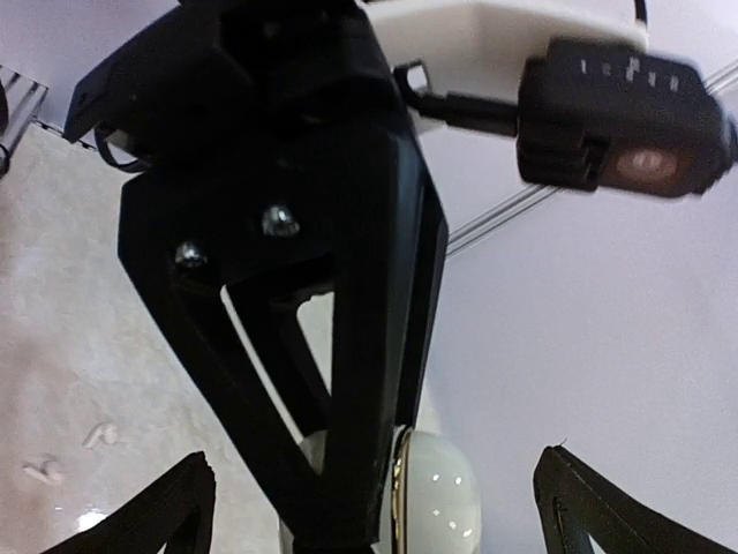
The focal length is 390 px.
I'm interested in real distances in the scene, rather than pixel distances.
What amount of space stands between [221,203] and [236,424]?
41mm

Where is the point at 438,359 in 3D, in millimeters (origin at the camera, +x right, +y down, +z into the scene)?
(132, 163, 742)

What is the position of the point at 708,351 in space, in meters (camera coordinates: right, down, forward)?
(0.524, 0.118, 0.444)

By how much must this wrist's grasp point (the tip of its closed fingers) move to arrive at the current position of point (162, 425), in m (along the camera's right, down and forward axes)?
(-0.186, 0.080, 0.205)

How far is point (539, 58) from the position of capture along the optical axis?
70mm

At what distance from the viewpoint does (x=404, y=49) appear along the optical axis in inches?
3.18

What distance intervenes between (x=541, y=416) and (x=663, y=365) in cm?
22.2

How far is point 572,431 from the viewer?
0.549 m

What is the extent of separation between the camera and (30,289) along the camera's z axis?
0.808 feet

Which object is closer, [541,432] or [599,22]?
[599,22]

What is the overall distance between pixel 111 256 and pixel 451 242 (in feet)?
2.029

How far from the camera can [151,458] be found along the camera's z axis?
0.895 ft

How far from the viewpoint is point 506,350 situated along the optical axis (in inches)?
26.16

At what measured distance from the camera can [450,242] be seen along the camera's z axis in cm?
78.4

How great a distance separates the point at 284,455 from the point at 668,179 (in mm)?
104

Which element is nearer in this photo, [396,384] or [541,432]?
[396,384]

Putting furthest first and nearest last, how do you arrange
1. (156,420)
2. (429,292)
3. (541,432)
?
(541,432) > (156,420) > (429,292)

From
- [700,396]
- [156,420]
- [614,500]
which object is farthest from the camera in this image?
[700,396]

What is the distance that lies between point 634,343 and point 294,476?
25.26 inches

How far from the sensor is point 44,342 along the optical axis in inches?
9.46

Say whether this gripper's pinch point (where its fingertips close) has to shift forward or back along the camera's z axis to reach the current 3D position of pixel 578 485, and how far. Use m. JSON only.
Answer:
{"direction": "back", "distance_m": 0.022}

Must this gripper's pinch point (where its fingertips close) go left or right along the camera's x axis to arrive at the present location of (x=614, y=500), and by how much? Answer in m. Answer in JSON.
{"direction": "right", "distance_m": 0.048}

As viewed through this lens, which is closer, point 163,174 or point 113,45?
point 163,174

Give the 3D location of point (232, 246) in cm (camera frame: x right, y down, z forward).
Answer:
(-2.4, -0.5, 6.6)

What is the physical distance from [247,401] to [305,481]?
0.019 metres

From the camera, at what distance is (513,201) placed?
71.5 centimetres

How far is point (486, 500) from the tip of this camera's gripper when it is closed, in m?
0.637
